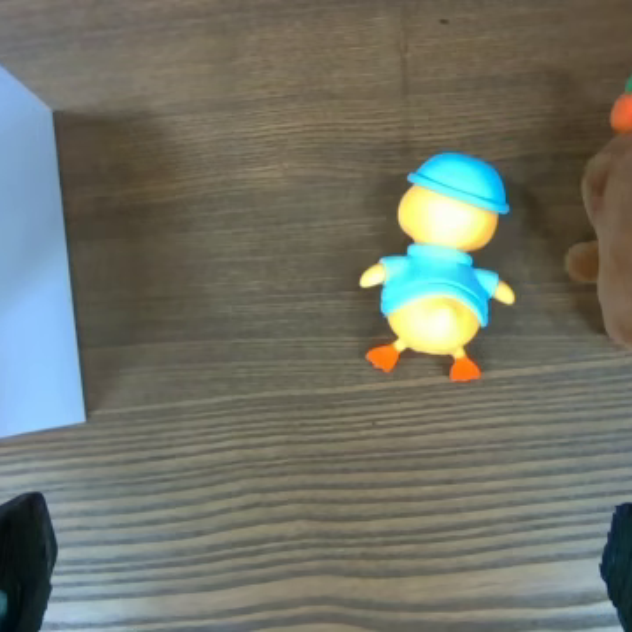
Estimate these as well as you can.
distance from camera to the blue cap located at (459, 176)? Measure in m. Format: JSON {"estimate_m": 0.280}
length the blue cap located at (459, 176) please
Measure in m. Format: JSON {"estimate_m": 0.043}
